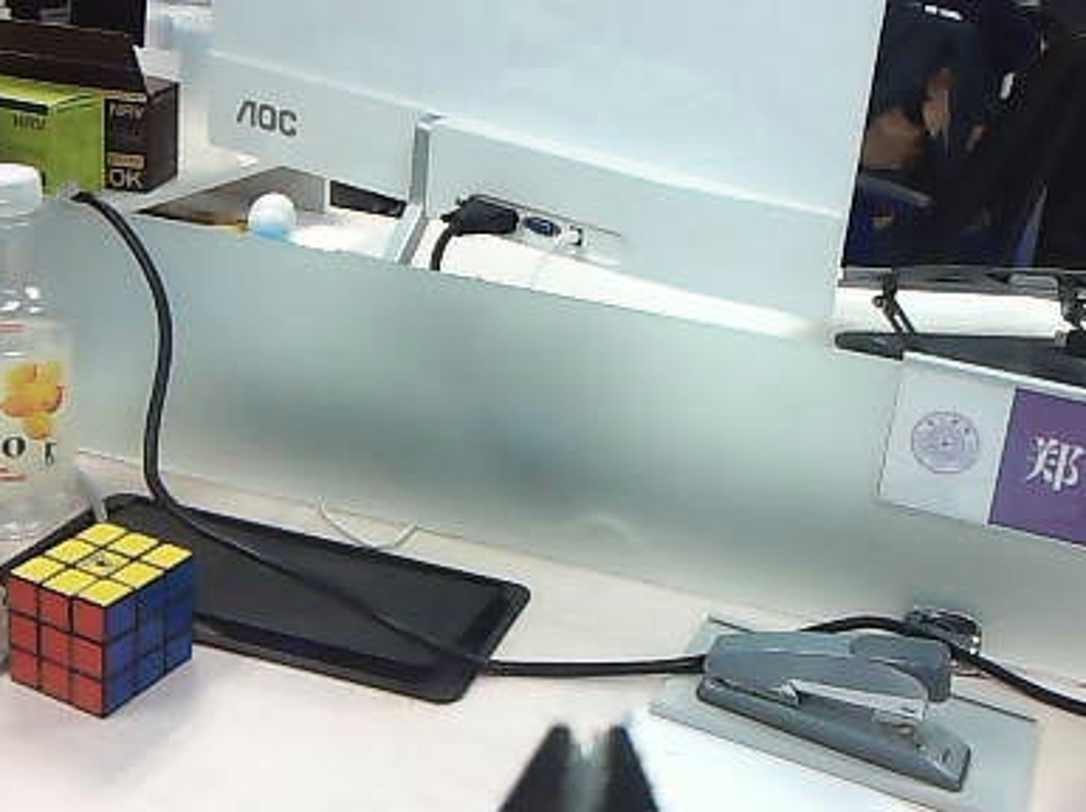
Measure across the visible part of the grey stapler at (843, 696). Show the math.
True size ≈ 5.6 cm
Endpoints: (825, 746), (866, 635)
Apparent size = sqrt((866 - 825)^2 + (746 - 635)^2) = 118 px
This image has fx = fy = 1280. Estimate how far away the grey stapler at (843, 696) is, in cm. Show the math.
Depth = focal length * true size / apparent size = 1280 * 5.6 / 118 = 60.7 cm
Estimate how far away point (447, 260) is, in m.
0.84
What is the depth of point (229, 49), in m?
0.99
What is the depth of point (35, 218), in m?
0.69
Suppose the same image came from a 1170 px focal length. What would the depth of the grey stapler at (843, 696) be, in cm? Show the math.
Depth = focal length * true size / apparent size = 1170 * 5.6 / 118 = 55.5 cm
